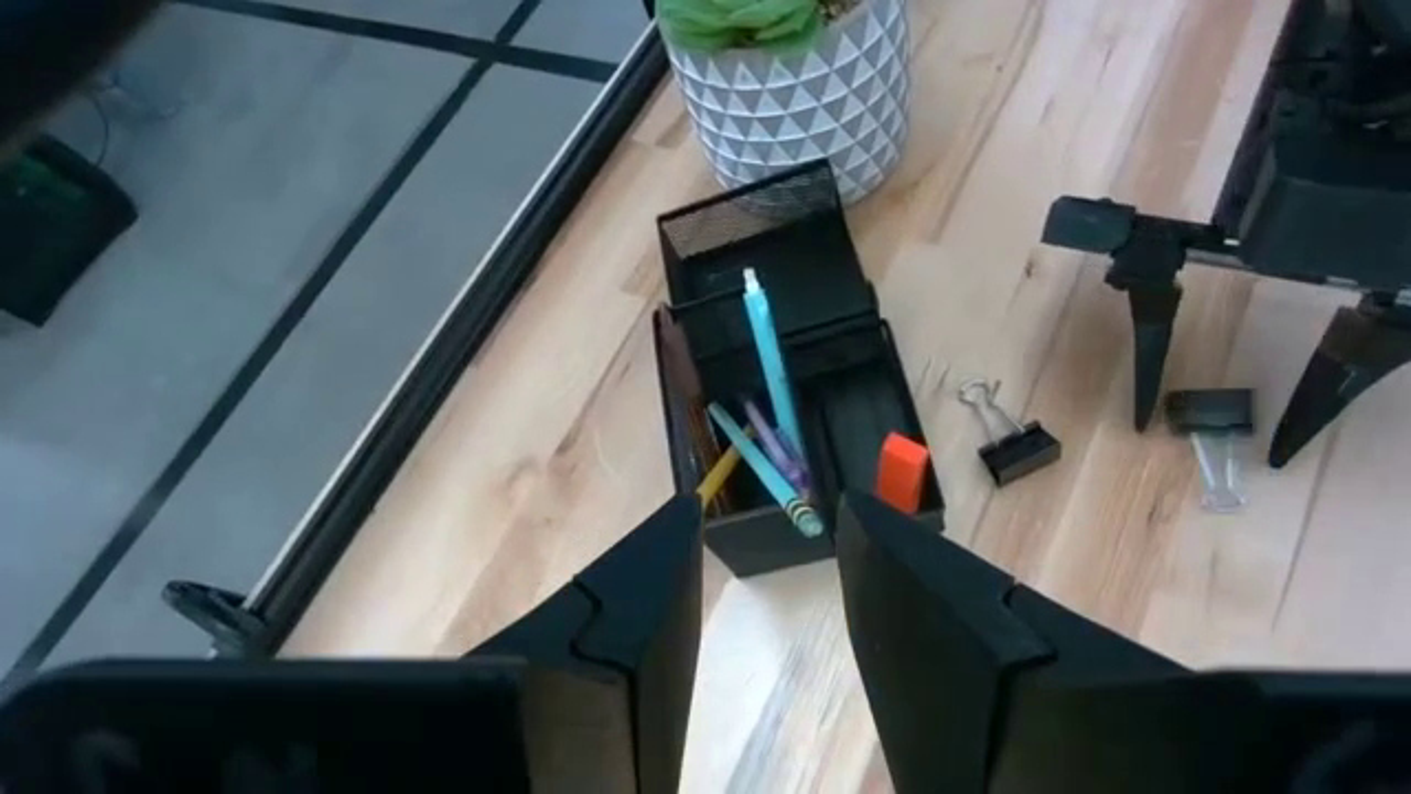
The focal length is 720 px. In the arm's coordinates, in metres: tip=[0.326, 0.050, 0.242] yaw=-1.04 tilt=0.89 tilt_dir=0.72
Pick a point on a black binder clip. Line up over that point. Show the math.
Black binder clip: at (1211, 413)
Going straight down, the gripper lands at: (862, 711)
Offset right in the image: about 0.175 m
Offset up in the image: about 0.120 m
Image right, in the arm's axes = (cos(yaw), sin(yaw)) = (cos(-1.04), sin(-1.04)) = (0.506, -0.862)
Image up, in the arm's axes = (-sin(yaw), cos(yaw)) = (0.862, 0.506)
Move = offset right * image right + offset up * image up = 0.175 * (0.506, -0.862) + 0.120 * (0.862, 0.506) = (0.192, -0.090) m
Target = tip + move = (0.326, 0.050) + (0.192, -0.090) = (0.518, -0.040) m
Distance to move = sqrt(0.192^2 + (-0.090)^2) = 0.212 m
Lined up before moving (within 0.02 m)? 0.212 >= 0.02, so no
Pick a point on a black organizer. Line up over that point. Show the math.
Black organizer: at (878, 393)
Going straight down, the gripper lands at: (862, 711)
Offset right in the image: about 0.025 m
Offset up in the image: about 0.152 m
Image right, in the arm's axes = (cos(yaw), sin(yaw)) = (cos(-1.04), sin(-1.04)) = (0.506, -0.862)
Image up, in the arm's axes = (-sin(yaw), cos(yaw)) = (0.862, 0.506)
Move = offset right * image right + offset up * image up = 0.025 * (0.506, -0.862) + 0.152 * (0.862, 0.506) = (0.144, 0.055) m
Target = tip + move = (0.326, 0.050) + (0.144, 0.055) = (0.470, 0.105) m
Distance to move = sqrt(0.144^2 + 0.055^2) = 0.154 m
Lined up before moving (within 0.02 m)? 0.154 >= 0.02, so no
